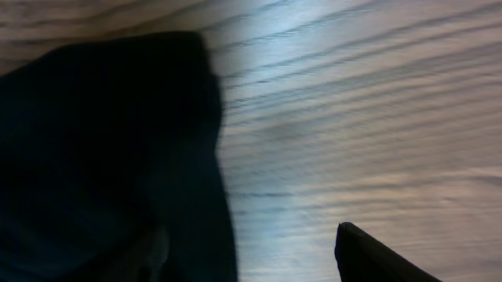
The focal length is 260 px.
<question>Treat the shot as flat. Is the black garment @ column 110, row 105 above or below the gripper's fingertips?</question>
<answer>The black garment @ column 110, row 105 appears above the gripper's fingertips in the shot.</answer>
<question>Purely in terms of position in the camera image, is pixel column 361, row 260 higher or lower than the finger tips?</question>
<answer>Pixel column 361, row 260 is lower in the camera image.</answer>
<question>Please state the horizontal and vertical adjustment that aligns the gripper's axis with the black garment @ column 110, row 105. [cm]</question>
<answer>Move the gripper 5.9 cm to the left and 3.9 cm up.</answer>
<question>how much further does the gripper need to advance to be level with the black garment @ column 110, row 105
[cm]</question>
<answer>Still 3.2 cm.</answer>
